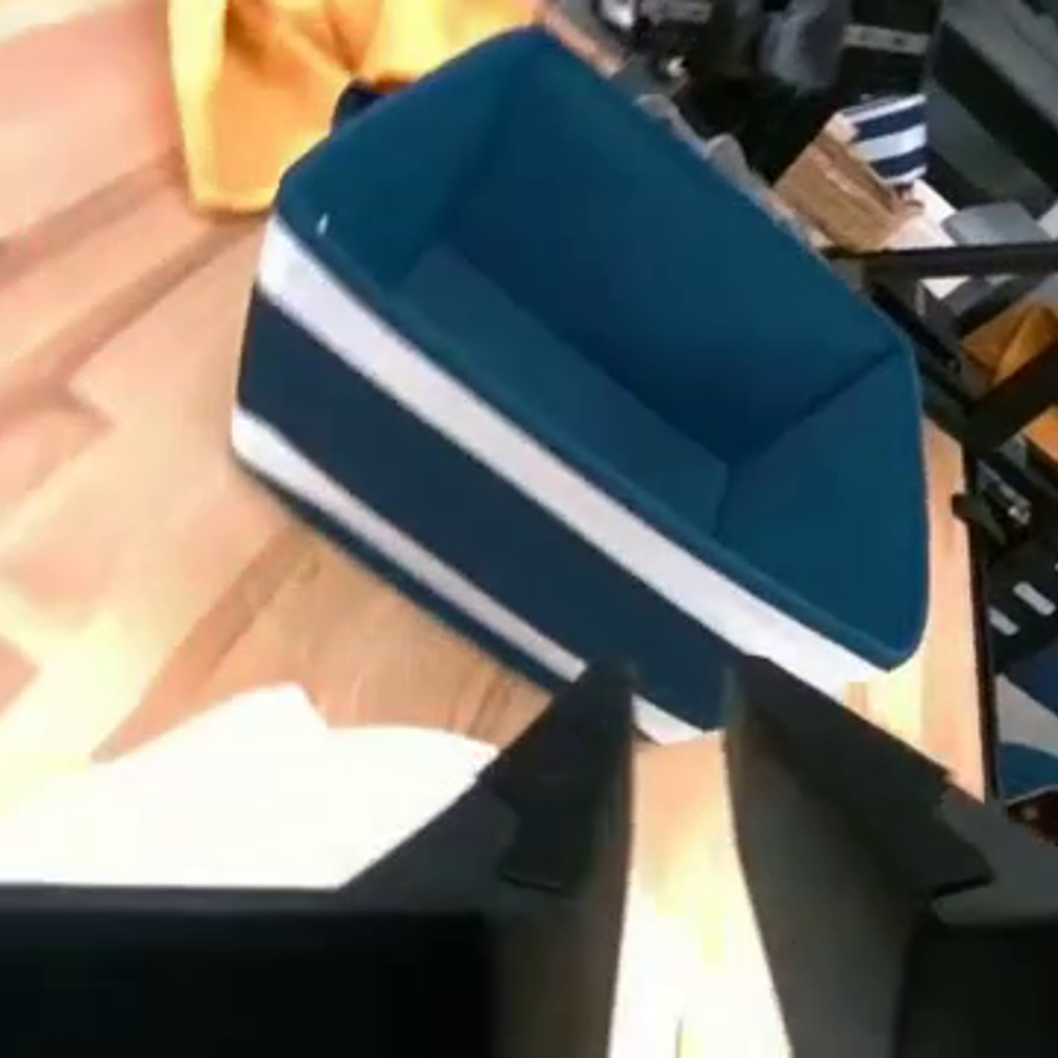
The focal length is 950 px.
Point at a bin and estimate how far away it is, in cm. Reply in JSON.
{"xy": [592, 383], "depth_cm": 56.8}
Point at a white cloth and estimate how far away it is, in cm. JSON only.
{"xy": [257, 794], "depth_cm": 32.6}
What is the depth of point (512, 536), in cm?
35.2
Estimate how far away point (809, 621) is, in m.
0.331
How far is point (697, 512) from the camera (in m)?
0.558
